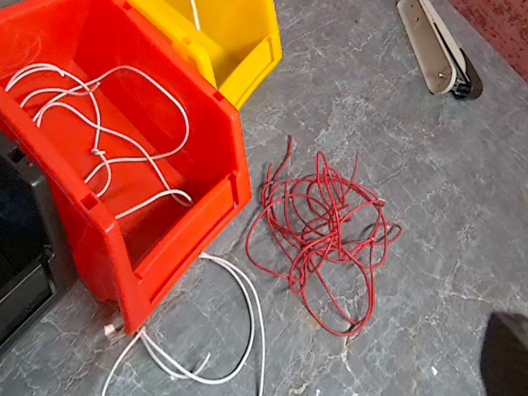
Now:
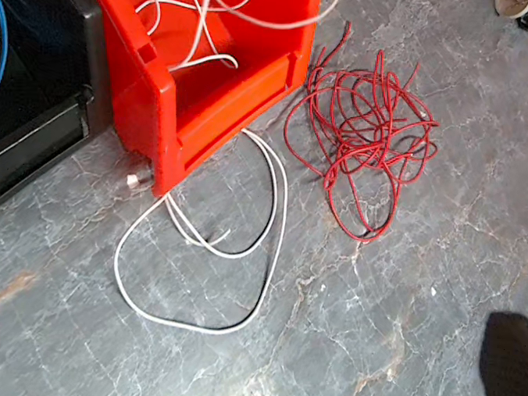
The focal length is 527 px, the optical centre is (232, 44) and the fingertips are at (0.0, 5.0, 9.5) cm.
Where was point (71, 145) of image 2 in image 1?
[40, 306]
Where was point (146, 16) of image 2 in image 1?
[99, 177]
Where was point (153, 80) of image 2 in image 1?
[97, 222]
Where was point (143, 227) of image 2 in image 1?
[125, 372]
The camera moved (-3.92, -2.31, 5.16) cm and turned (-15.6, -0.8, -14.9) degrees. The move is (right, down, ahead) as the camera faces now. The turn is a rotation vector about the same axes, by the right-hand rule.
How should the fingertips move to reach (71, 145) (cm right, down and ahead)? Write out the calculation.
Same point in image 1: (40, 306)
Lens distortion: small, but non-square pixels can throw off triangulation
Depth by eye ~ 23.6 cm
Right of the camera ~ -7.2 cm
Down from the camera ~ 4.2 cm
From the fingertips = (right, down, depth) - fingertips = (-7.2, 4.2, 23.6) - (0.0, 5.0, 9.5) = (-7.2, -0.8, 14.1) cm
Between the fingers? no
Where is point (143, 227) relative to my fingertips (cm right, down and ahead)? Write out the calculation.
Same point in image 1: (125, 372)
Lens distortion: small, but non-square pixels can throw off triangulation
Depth by eye ~ 27.7 cm
Right of the camera ~ -4.7 cm
Down from the camera ~ 9.0 cm
From the fingertips = (right, down, depth) - fingertips = (-4.7, 9.0, 27.7) - (0.0, 5.0, 9.5) = (-4.7, 4.0, 18.2) cm
Between the fingers? no
